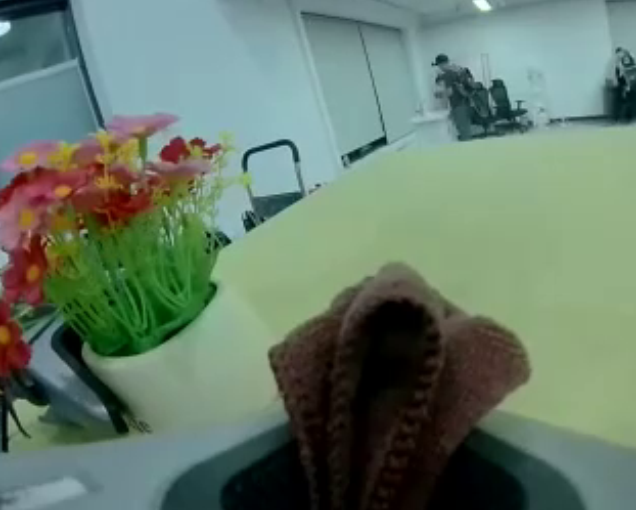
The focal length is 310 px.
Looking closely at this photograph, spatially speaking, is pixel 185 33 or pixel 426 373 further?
pixel 185 33

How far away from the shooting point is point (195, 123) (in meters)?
2.471

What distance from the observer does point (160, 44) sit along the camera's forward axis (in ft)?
6.957

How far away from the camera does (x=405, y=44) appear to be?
5.255 metres

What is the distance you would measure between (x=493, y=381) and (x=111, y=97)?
270.5 centimetres

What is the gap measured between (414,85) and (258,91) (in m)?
4.360

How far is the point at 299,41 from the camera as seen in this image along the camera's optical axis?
319.1 centimetres

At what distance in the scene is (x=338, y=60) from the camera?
4.000 m

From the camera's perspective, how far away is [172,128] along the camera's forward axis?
92.05 inches

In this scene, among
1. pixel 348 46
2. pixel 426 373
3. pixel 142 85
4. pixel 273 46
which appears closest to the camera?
pixel 426 373

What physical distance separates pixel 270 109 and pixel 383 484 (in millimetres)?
3379

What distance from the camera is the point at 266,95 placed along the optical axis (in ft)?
9.769

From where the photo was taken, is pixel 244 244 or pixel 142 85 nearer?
pixel 244 244

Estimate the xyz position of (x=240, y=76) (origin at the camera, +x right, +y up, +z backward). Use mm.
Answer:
(-791, 1678, -2723)

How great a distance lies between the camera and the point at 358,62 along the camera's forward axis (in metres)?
4.382

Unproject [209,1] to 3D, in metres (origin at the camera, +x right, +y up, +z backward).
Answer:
(-1.079, 2.261, -2.321)

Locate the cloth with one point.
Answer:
(387, 408)

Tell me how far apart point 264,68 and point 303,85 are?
0.566 meters
